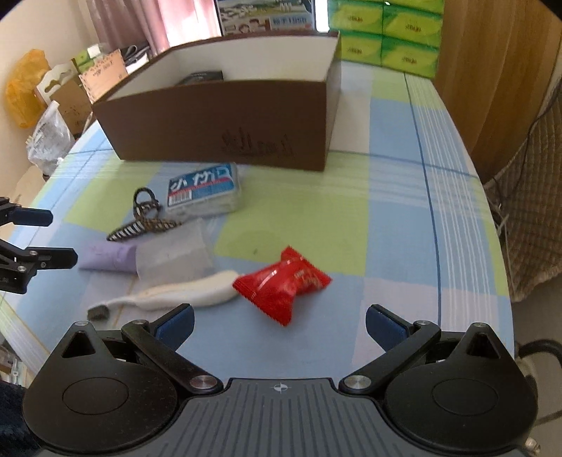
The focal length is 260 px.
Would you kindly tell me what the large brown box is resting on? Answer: The table, on the tablecloth
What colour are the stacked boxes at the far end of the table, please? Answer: Green
How far is pixel <76, 363> from me, looking through this camera? Answer: 5.1 cm
From where this photo was taken, how far away is the red wrapped candy at pixel <283, 283>? Answer: 19.6 cm
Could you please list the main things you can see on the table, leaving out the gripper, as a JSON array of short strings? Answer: ["brown box with a pale interior", "red shiny crumpled item", "white-handled utensil", "black clip-like item", "small blue and white package", "clear plastic item", "purple item", "green boxes", "tablecloth"]
Measured from the camera, is pixel <315, 219> farther than pixel <131, 330>? Answer: yep
